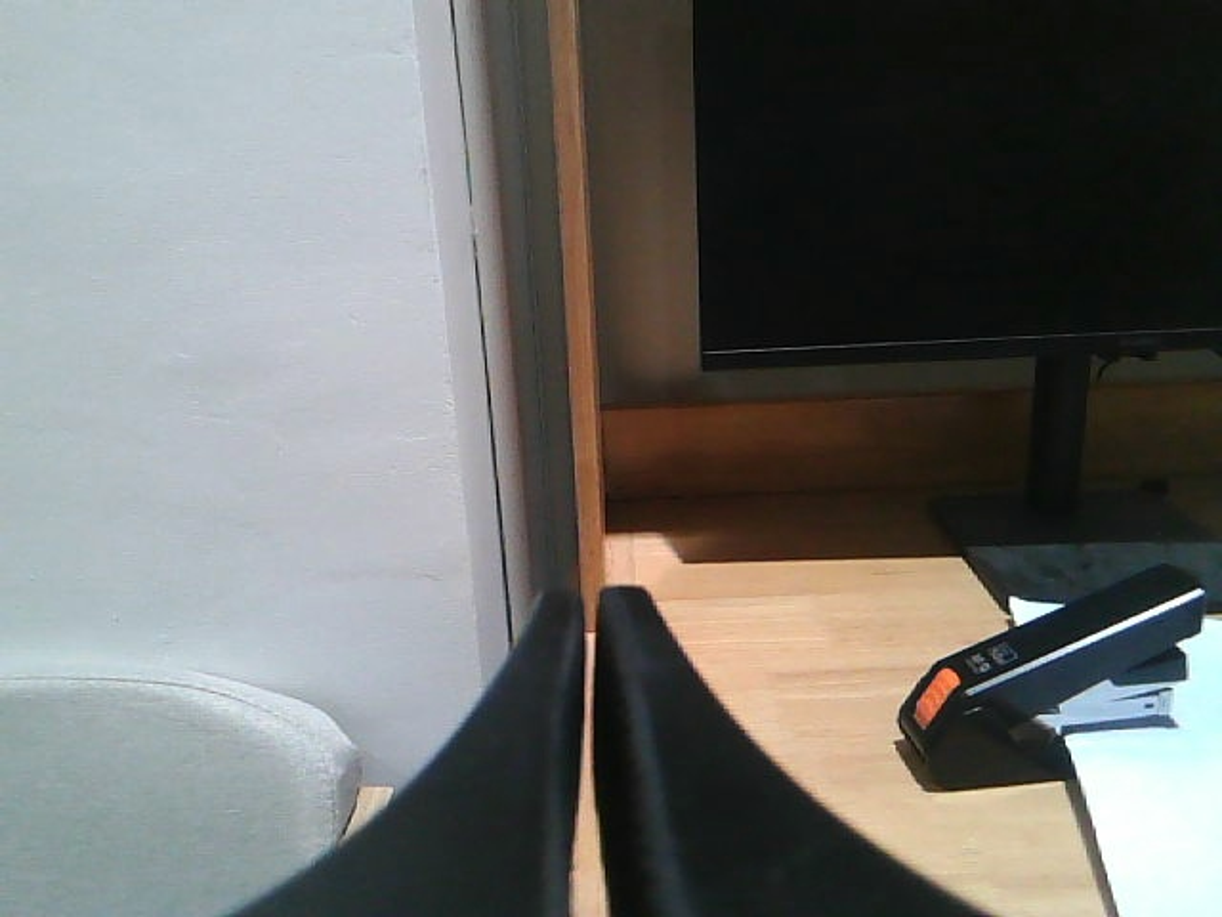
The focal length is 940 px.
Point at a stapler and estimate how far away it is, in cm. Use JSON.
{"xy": [990, 715], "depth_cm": 44.0}
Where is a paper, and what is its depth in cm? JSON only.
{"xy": [1152, 782], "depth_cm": 42.5}
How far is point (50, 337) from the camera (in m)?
0.544
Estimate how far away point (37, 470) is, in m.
0.571
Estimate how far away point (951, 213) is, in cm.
55.9
